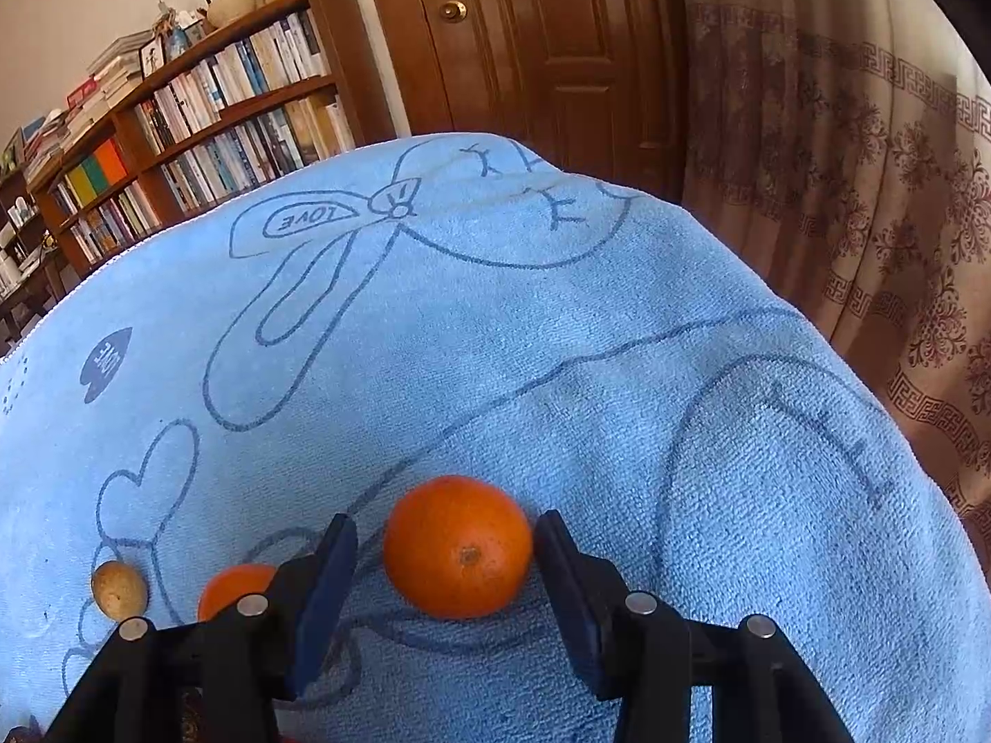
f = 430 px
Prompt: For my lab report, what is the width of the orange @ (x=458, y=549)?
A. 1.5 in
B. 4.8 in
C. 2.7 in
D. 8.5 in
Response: A. 1.5 in

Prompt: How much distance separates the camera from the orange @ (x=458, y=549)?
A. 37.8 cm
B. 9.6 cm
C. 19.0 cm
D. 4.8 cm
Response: B. 9.6 cm

